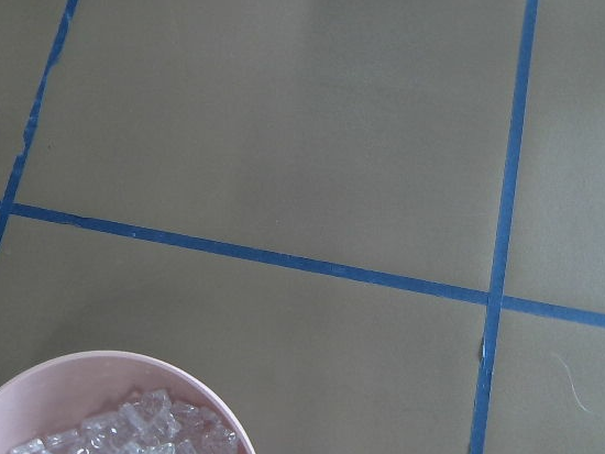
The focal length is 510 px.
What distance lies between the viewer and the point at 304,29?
0.44 metres

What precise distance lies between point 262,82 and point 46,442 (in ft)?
1.04

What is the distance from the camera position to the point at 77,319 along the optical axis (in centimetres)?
40.2

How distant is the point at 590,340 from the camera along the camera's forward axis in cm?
38.5

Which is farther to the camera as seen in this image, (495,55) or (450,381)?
(495,55)

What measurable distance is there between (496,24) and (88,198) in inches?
14.74

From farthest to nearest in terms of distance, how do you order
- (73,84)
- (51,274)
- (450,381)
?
(73,84)
(51,274)
(450,381)

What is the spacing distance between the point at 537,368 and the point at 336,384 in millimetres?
150

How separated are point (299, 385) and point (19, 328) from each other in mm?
227

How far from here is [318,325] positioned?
1.292 ft

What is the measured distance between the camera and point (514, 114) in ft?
1.37

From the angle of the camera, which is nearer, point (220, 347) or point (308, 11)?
point (220, 347)

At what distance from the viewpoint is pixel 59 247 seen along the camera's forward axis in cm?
41.3

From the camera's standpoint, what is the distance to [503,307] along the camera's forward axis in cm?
39.1

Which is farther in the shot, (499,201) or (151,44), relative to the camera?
(151,44)

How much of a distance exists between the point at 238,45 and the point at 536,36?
0.833ft

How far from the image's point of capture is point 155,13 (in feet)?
1.47

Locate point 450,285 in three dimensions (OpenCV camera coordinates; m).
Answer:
(0.114, 0.045, 0.396)

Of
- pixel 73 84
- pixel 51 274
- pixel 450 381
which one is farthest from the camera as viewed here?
pixel 73 84

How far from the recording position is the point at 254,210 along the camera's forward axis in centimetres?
41.2

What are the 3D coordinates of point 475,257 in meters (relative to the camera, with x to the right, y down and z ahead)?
(0.135, 0.024, 0.399)

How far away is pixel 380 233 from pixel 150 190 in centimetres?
19.1

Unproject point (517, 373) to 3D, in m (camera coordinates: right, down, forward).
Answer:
(0.160, 0.109, 0.383)
